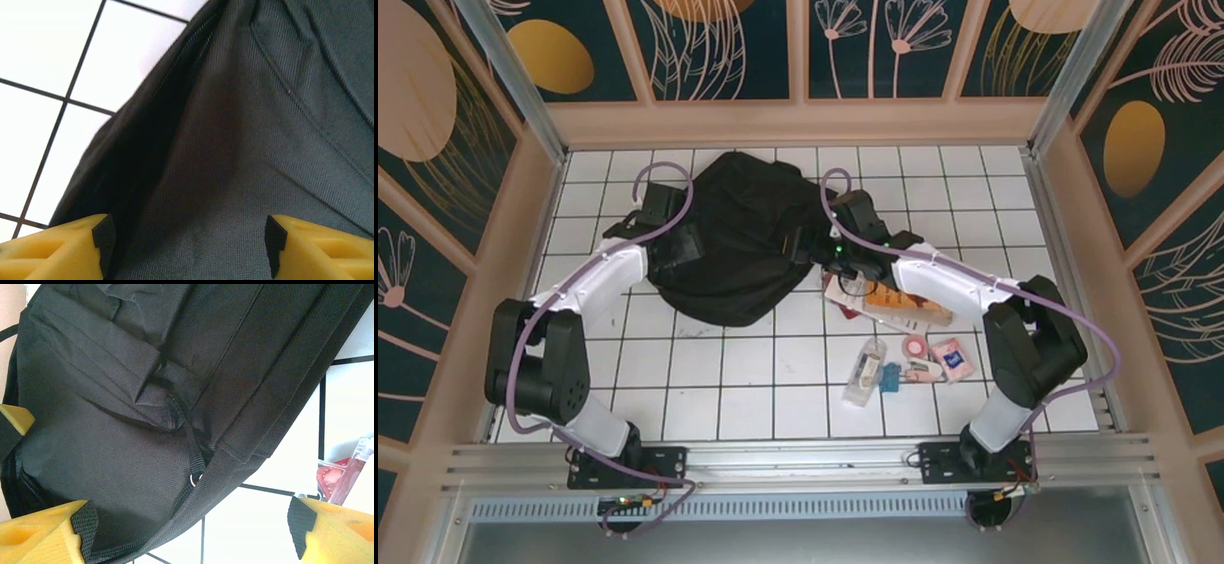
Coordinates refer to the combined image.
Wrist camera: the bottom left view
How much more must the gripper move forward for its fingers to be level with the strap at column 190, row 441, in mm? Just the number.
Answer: 64
